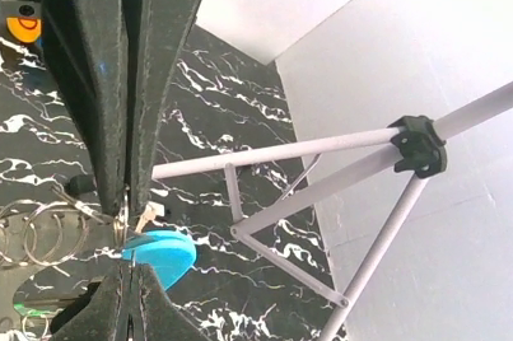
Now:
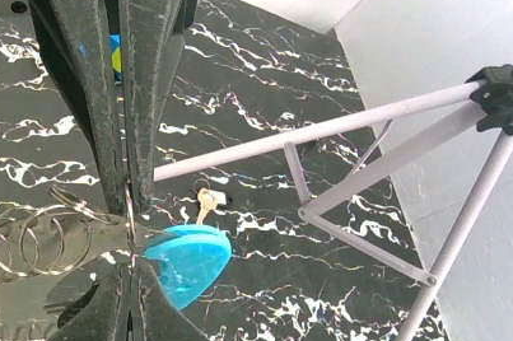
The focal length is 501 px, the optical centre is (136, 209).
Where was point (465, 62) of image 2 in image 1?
[388, 109]
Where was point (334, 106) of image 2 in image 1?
[269, 133]
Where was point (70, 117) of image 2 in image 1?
[21, 116]
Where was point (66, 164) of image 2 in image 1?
[13, 162]
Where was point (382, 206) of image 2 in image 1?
[304, 231]
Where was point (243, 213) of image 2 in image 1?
[179, 226]
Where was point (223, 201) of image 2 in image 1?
[161, 213]
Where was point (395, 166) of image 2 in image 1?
[319, 195]
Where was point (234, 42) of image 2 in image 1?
[184, 62]
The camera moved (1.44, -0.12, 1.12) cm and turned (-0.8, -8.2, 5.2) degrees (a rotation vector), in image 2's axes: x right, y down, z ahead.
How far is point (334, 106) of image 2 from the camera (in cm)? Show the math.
In image 1: (269, 133)
Lens distortion: small
Without the rotation = (269, 133) rotated by (0.8, 8.2, -5.2) degrees = (341, 106)
Shift in x = 341 - 334 = 7 px, too small to triangulate
Depth ~ 77.1 cm
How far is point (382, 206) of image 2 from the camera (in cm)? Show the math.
In image 1: (304, 231)
Lens distortion: small
Without the rotation = (304, 231) rotated by (0.8, 8.2, -5.2) degrees = (389, 205)
Shift in x = 389 - 382 = 7 px, too small to triangulate
Depth ~ 71.3 cm
